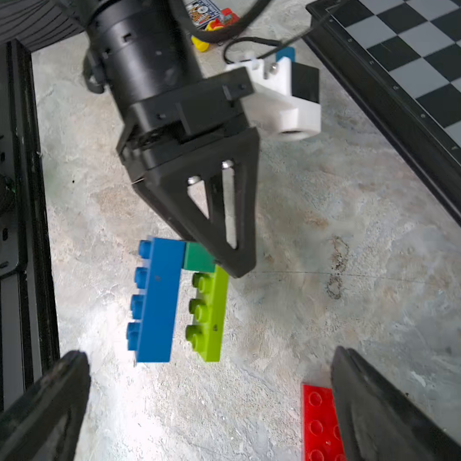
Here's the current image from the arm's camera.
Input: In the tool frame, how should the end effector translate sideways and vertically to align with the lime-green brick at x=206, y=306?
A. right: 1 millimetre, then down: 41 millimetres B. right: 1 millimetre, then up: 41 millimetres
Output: A
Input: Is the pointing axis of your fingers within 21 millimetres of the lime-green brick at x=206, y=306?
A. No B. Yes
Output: A
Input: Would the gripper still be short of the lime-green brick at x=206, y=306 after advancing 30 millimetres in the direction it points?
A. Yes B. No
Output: A
